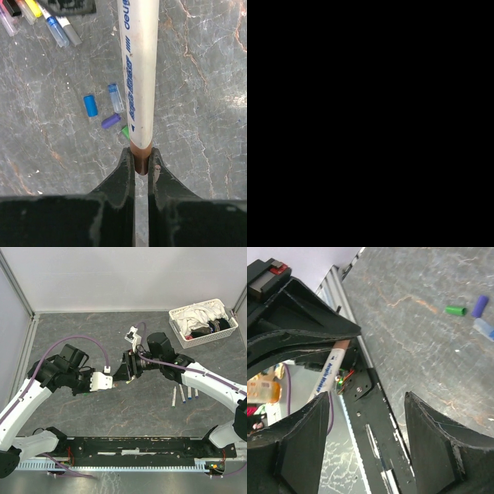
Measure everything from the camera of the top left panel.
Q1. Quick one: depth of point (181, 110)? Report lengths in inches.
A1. 12.4 in

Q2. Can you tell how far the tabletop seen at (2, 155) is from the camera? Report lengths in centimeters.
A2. 44.4 cm

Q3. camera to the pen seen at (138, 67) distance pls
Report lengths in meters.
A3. 0.078 m

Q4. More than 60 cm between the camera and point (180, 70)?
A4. no

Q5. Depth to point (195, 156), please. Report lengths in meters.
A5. 0.331 m

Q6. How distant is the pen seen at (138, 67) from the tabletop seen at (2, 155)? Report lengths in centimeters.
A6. 44.1 cm

